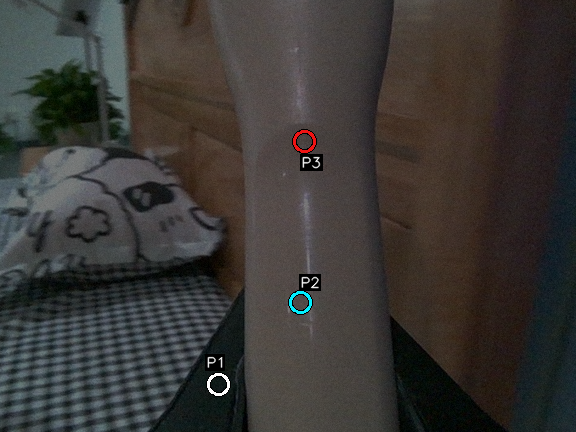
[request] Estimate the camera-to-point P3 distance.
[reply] 0.081 m
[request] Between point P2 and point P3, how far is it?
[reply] 0.027 m
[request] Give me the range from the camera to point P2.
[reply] 0.073 m
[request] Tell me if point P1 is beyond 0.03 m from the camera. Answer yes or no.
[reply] yes
